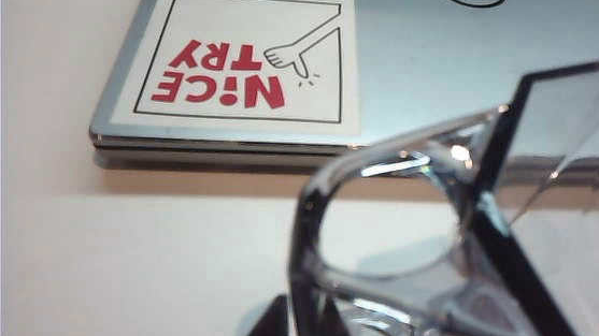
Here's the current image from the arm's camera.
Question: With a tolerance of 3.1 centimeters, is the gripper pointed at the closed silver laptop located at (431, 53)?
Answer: no

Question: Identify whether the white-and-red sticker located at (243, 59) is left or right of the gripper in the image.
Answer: That's left.

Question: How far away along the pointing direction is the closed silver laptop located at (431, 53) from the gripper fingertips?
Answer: Around 14.3 centimeters to go.

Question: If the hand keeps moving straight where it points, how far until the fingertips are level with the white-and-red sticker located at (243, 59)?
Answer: Approx. 12.4 centimeters.

